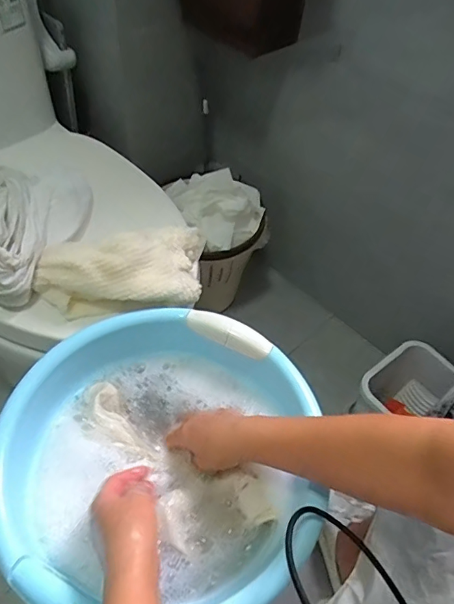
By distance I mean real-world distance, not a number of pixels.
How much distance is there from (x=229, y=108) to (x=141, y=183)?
0.358 metres

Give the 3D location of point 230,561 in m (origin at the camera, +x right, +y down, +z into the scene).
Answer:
(0.004, 0.270, 0.484)

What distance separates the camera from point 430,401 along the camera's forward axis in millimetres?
956

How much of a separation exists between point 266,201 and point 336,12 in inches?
16.51

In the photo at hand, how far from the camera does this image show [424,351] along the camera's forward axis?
910 millimetres

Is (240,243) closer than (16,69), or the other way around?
(16,69)

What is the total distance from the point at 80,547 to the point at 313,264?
875 mm

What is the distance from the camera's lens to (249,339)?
57.7 centimetres

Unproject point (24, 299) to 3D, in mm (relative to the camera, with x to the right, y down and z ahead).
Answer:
(-258, -3, 592)

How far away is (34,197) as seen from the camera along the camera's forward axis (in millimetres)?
638

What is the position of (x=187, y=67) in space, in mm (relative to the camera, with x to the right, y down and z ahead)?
(-81, -482, 953)

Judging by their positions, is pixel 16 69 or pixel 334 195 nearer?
pixel 16 69

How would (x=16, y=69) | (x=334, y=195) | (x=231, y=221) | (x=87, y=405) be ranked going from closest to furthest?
(x=87, y=405) → (x=16, y=69) → (x=231, y=221) → (x=334, y=195)

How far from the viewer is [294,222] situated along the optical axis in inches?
45.31

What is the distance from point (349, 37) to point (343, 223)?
0.392m

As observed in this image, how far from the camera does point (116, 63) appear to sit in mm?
896

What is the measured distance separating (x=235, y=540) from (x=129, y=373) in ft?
0.774

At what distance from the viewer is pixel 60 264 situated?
1.902 feet

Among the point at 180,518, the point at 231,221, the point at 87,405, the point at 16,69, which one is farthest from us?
the point at 231,221

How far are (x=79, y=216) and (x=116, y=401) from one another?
278 mm

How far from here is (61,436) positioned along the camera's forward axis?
542 mm

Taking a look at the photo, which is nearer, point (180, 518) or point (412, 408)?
point (180, 518)

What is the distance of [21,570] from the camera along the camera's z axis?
16.07 inches
